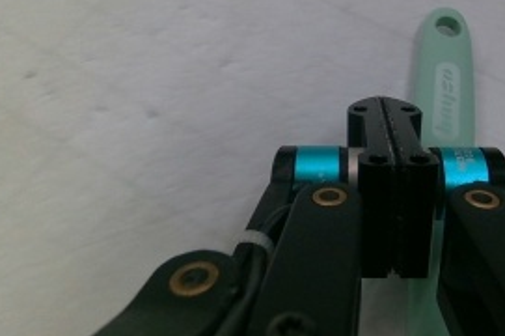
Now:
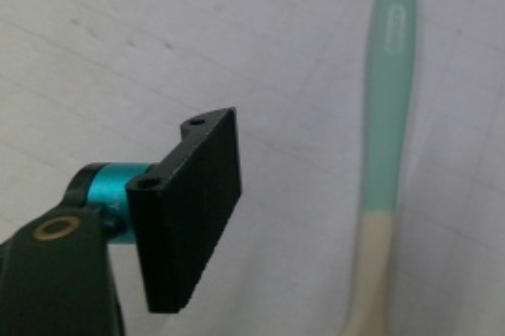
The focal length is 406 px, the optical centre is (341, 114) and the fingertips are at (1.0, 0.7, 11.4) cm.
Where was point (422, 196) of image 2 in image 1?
out of view
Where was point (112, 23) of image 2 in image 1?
[80, 78]
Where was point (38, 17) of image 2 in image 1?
out of view
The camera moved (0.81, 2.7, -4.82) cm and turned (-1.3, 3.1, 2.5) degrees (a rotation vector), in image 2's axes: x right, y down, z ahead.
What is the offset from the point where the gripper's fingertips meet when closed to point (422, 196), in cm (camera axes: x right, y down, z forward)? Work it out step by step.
Same point in image 1: out of view, so can't triangulate
Depth by eye ≈ 14.4 cm
Right of the camera = (x - centre x) * depth / focal length = (422 - 341) * 14.4 / 406 = 2.9 cm
Down from the camera = (y - centre y) * depth / focal length = (196 - 114) * 14.4 / 406 = 2.9 cm
From the fingertips = (right, down, depth) - fingertips = (2.9, 2.9, 14.4) - (1.0, 0.7, 11.4) = (1.9, 2.2, 3.0) cm
Between the fingers? no
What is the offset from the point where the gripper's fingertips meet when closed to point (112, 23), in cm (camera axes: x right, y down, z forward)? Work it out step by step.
Same point in image 1: (80, 78)
Lens distortion: small
Without the rotation = (80, 78) rotated by (1.3, -3.1, -2.5) degrees = (46, 80)
Parallax in x = 46 - 112 = -66 px
Pixels from centre = 46 - 341 = -295 px
Depth = (focal length * move right - pixels from centre * move ahead) / parallax = (406 * 0.81 - (-295) * (-4.82)) / (-66) = (328.86 - 1421.9) / (-66) = -1093.04 / (-66) = 16.6 cm
Right of the camera = (x - centre x) * depth / focal length = (112 - 341) * 16.6 / 406 = -9.4 cm
Down from the camera = (y - centre y) * depth / focal length = (23 - 114) * 16.6 / 406 = -3.7 cm
From the fingertips = (right, down, depth) - fingertips = (-9.4, -3.7, 16.6) - (1.0, 0.7, 11.4) = (-10.4, -4.4, 5.2) cm
Between the fingers? no
